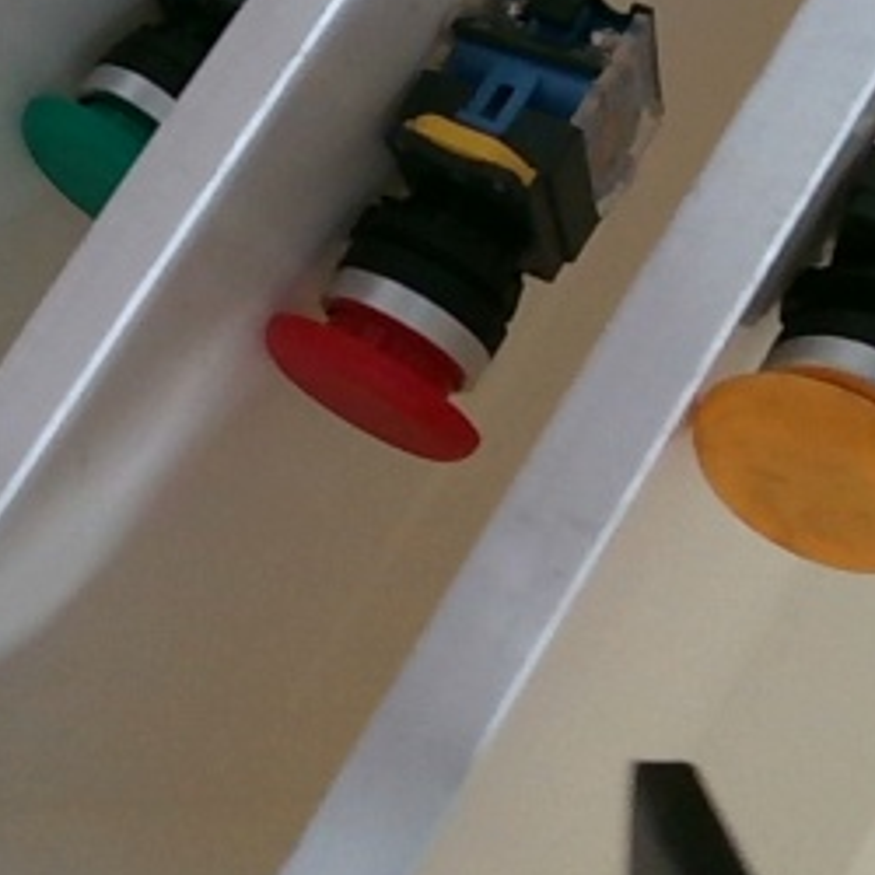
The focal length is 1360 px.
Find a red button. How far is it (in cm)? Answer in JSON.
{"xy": [376, 386], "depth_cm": 21.0}
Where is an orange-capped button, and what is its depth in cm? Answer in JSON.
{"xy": [831, 456], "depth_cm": 18.8}
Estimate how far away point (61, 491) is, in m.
0.183
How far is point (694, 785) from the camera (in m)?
0.143
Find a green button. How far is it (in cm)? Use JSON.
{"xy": [78, 138], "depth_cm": 24.4}
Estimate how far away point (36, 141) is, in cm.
24.8
